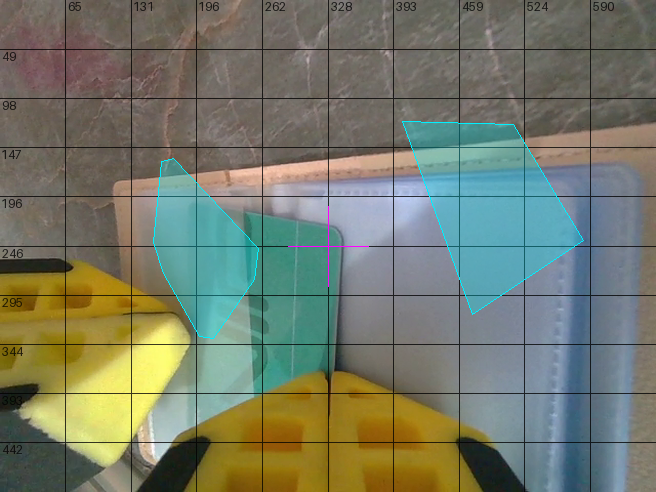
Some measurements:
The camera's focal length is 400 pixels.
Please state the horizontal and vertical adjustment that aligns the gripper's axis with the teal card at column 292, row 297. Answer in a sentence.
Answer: Aligning the claw with the teal card at column 292, row 297 in the gripper frame takes 0.010 meters to the left and 0.018 meters up.
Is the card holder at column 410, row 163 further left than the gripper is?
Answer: nope
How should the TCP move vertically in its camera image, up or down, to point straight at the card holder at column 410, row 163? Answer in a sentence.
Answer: In the wrist camera frame, the gripper points at the card holder at column 410, row 163 by going up.
